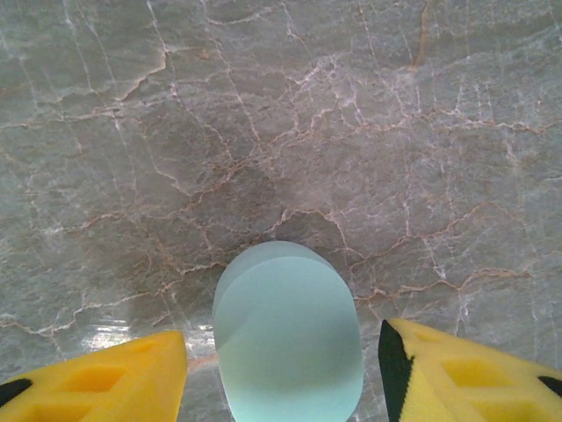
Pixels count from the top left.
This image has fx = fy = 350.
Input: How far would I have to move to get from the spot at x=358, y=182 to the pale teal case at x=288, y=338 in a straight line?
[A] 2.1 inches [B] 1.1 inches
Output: A
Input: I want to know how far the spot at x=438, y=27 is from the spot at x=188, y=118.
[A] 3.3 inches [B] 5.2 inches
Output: A
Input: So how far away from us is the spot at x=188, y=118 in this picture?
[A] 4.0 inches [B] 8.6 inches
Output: A
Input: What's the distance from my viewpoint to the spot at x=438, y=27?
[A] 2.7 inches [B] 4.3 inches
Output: B
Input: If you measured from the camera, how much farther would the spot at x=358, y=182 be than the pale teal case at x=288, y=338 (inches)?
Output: 0.8 inches.
